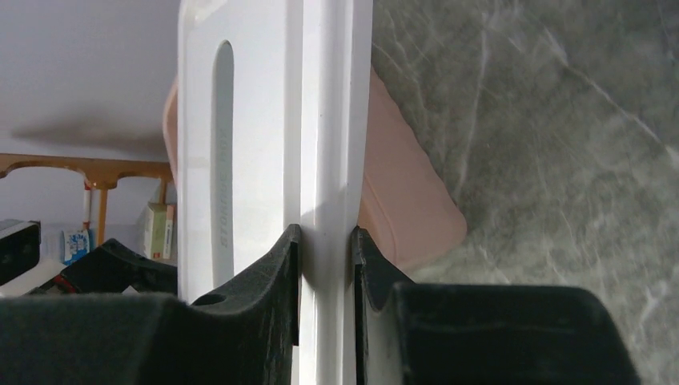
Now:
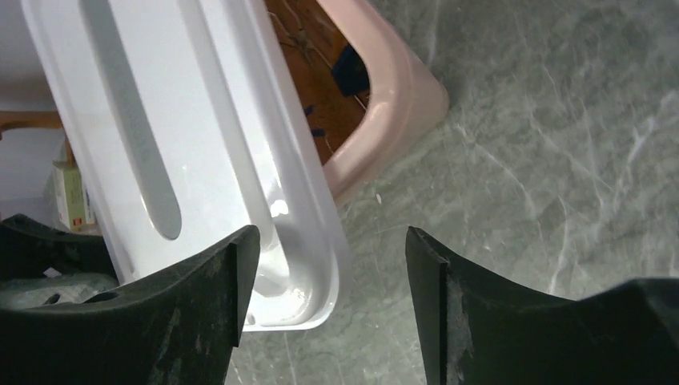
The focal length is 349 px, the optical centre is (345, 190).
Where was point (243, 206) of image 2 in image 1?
hidden
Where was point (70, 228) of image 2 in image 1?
[151, 259]
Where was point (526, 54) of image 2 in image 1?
[545, 196]
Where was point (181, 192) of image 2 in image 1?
hidden
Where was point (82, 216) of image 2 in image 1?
[161, 251]
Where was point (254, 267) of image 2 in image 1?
moved
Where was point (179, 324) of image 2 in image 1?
on the gripper
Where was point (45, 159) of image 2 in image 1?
[144, 196]
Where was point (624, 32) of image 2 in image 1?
[637, 196]
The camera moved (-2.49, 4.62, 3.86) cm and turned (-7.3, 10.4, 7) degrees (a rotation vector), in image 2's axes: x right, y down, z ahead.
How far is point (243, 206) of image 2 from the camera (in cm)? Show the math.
Same point in image 1: hidden, so can't triangulate
Estimated depth: about 16.0 cm
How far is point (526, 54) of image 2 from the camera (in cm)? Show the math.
Same point in image 1: (545, 196)
Lens distortion: small
With the camera's turn undone = (545, 196) rotated by (7.3, -10.4, -7) degrees = (466, 134)
Shift in y = 134 - 54 = 80 px
Pixels from centre = 134 - 190 = -56 px
Depth = (focal length * move down - pixels from centre * move ahead) / shift = (349 * 4.62 - (-56) * 3.86) / 80 = (1612.38 - (-216.16)) / 80 = 1828.54 / 80 = 22.9 cm
